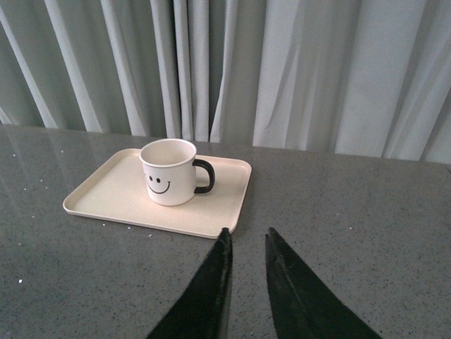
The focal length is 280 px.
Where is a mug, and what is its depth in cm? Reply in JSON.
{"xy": [170, 171], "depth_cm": 43.9}
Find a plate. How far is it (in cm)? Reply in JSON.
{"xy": [106, 198], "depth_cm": 50.9}
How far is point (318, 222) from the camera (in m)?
0.456
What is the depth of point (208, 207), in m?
0.484
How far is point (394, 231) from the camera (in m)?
0.438
